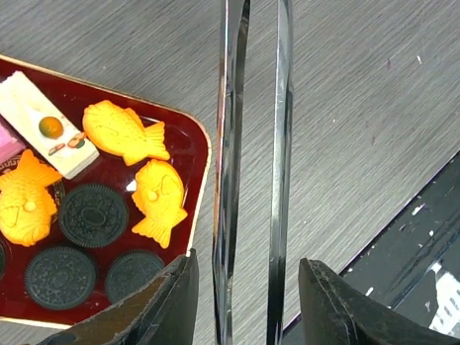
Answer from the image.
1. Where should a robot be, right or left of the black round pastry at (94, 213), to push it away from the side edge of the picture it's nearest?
left
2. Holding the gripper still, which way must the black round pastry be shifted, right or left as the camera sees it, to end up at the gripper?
right
